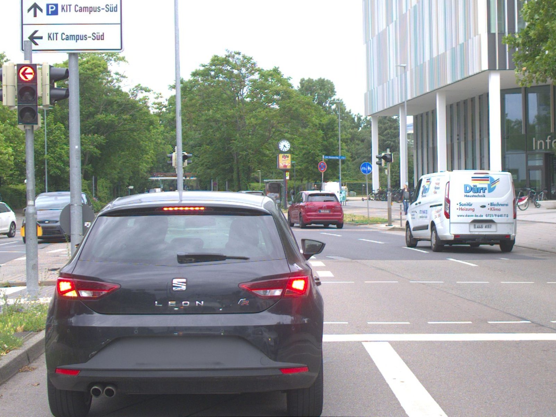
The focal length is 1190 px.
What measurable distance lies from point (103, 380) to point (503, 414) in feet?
9.21

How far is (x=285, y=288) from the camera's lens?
6.91m

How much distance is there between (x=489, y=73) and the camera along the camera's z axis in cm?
7275

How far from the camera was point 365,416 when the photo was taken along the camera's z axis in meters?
7.82

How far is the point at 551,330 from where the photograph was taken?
12.3m

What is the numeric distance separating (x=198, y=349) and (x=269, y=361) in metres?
0.41

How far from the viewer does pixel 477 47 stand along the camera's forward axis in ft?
242

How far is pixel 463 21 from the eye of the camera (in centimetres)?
7741

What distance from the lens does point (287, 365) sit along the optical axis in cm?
702

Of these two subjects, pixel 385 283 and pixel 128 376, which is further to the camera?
pixel 385 283

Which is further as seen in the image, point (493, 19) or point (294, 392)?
point (493, 19)

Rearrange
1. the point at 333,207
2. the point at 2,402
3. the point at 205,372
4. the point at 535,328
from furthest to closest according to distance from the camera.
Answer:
1. the point at 333,207
2. the point at 535,328
3. the point at 2,402
4. the point at 205,372

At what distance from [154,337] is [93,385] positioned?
48 cm

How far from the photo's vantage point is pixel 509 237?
1099 inches

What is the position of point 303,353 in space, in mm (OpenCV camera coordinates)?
(145, 830, 6885)

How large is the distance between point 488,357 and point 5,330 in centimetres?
451

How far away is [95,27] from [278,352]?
1412cm

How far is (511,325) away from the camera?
1284 centimetres

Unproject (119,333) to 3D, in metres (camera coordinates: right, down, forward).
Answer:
(-0.91, 0.71, 6.84)

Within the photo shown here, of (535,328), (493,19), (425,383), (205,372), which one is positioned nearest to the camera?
(205,372)

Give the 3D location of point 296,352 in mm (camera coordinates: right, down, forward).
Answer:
(108, 835, 6948)

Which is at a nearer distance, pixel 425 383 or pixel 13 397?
pixel 13 397

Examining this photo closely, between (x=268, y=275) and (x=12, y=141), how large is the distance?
7464 cm
